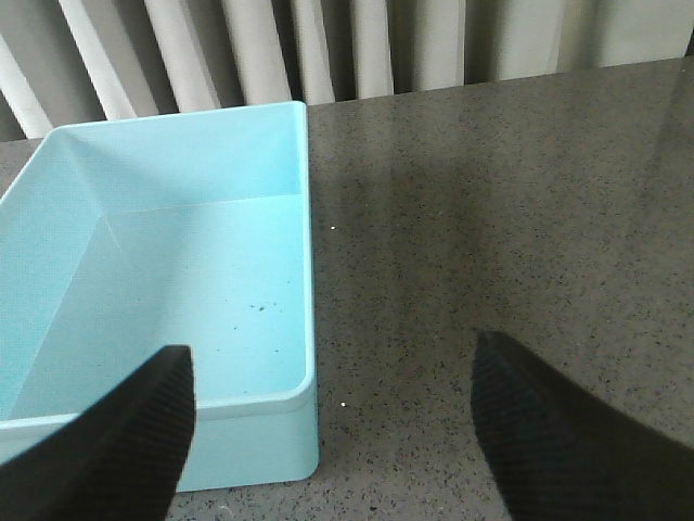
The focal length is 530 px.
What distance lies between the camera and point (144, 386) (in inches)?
3.63

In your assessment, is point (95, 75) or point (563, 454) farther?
point (95, 75)

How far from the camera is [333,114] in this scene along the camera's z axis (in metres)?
0.68

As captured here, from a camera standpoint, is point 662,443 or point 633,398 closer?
point 662,443

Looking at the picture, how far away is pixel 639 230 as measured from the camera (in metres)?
0.47

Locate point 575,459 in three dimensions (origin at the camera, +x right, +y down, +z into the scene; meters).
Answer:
(0.031, 0.031, 0.074)

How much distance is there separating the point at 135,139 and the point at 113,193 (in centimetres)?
7.1

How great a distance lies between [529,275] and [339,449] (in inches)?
8.37

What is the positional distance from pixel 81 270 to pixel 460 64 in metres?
0.51

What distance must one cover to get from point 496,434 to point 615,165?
1.703ft

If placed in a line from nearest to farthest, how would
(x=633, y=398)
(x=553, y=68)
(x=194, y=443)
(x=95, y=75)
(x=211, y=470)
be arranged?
1. (x=194, y=443)
2. (x=211, y=470)
3. (x=633, y=398)
4. (x=95, y=75)
5. (x=553, y=68)

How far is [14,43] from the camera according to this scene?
2.023ft

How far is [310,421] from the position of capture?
0.28 meters

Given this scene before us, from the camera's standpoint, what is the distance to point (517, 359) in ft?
0.32

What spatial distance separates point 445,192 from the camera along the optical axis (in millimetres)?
538

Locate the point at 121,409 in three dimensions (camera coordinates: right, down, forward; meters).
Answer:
(-0.036, 0.027, 0.085)

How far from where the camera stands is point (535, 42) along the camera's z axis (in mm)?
677

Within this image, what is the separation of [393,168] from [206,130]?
7.88 inches

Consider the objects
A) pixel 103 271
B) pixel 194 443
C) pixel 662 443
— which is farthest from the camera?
pixel 103 271

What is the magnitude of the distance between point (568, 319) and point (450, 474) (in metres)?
0.15

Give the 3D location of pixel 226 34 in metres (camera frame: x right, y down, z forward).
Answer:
(-0.152, -0.252, 0.668)

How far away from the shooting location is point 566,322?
0.40m

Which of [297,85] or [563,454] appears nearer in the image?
[563,454]
